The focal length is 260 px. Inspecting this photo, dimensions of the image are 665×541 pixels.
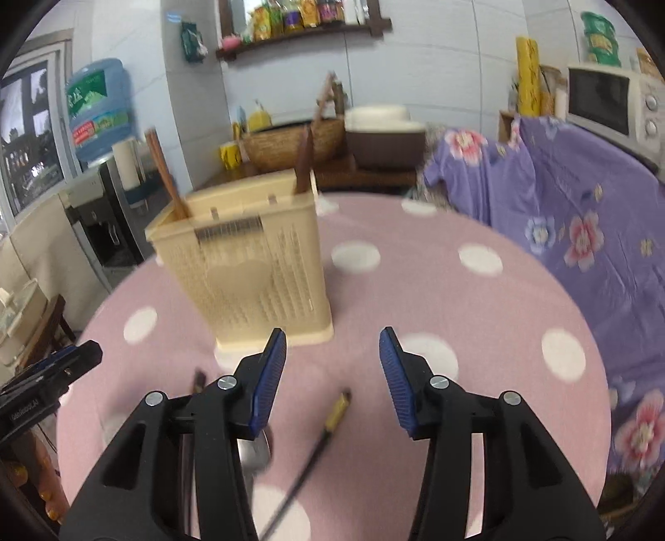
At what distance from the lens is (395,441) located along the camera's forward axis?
0.169 metres

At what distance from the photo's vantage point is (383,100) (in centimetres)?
91.4

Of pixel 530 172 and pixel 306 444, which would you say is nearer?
pixel 306 444

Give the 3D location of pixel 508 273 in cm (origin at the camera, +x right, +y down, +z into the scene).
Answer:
(25.0, 0.7, 30.2)

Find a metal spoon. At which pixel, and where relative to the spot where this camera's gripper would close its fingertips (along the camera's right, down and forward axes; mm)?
(255, 453), offset (-62, 110, 28)

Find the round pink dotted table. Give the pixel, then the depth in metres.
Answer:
[478,316], 0.256 metres

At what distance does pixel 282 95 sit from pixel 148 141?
1.004 meters

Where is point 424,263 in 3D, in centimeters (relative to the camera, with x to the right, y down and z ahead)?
(12.9, -0.8, 34.3)

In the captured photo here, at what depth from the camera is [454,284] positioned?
30.3 cm

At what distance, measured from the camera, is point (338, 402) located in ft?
0.659

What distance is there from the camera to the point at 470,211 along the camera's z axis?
61.7cm

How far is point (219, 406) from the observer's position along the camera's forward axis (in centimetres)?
6.3

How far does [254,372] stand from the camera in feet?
0.270

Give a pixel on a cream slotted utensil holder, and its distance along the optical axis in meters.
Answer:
(249, 266), 0.192 meters

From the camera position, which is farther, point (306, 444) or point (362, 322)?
point (362, 322)

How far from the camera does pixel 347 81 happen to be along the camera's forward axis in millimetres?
879

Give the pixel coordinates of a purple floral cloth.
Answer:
(561, 199)

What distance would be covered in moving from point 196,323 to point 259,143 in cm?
61.8

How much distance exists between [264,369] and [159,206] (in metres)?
1.054

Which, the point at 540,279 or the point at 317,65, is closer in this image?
the point at 540,279

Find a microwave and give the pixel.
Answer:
(611, 104)

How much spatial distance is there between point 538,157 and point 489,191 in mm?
332
